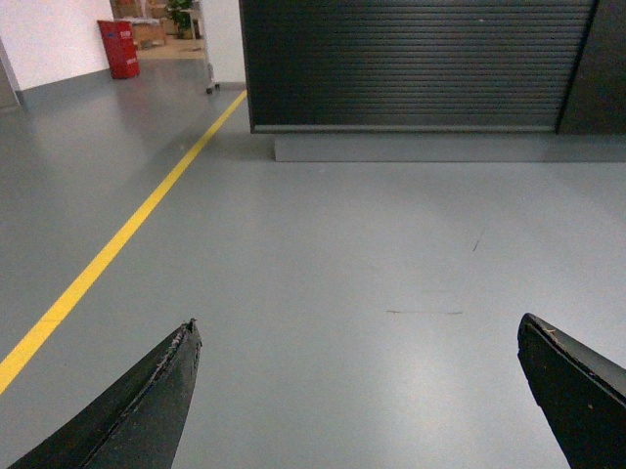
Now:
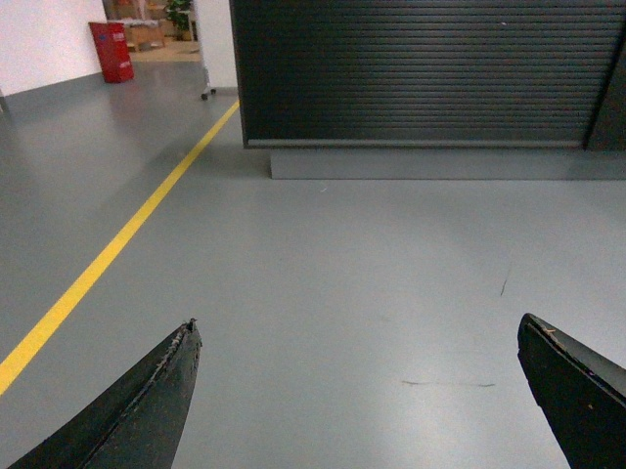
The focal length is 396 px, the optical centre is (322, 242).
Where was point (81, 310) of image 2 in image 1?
[108, 276]
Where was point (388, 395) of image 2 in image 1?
[380, 341]
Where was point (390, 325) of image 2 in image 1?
[382, 287]
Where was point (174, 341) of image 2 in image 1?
on the gripper
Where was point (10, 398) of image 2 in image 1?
[53, 345]
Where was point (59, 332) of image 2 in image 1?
[90, 294]
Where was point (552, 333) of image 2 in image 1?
on the gripper
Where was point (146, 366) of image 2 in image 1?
on the gripper
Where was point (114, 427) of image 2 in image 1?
on the gripper
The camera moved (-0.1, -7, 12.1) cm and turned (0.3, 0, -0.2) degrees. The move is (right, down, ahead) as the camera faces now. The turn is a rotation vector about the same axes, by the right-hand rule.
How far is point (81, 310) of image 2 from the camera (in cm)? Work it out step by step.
In image 1: (108, 276)
Lens distortion: small
Without the rotation = (108, 276) rotated by (-0.3, 0, 0.2) degrees = (108, 277)
Disparity in y = 277 - 310 = -33 px
Pixels from centre = 277 - 242 = 35 px
Depth = (focal length · move down - pixels from centre · move ahead) / disparity = (396 · (-7) - 35 · 12.1) / (-33) = (-2772 - 423.5) / (-33) = -3195.5 / (-33) = 96.8 cm
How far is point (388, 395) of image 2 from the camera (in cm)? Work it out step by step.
In image 1: (380, 341)
Lens distortion: small
Without the rotation = (380, 341) rotated by (-0.3, 0, 0.2) degrees = (380, 343)
Disparity in y = 343 - 395 = -52 px
Pixels from centre = 343 - 242 = 101 px
Depth = (focal length · move down - pixels from centre · move ahead) / disparity = (396 · (-7) - 101 · 12.1) / (-52) = (-2772 - 1222.1) / (-52) = -3994.1 / (-52) = 76.8 cm
